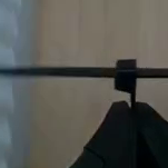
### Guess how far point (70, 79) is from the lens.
141 mm

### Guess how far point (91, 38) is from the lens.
142 mm

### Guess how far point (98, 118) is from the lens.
134 mm

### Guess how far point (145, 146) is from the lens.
80 mm

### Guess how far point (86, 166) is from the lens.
69 mm

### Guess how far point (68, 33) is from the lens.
146 mm

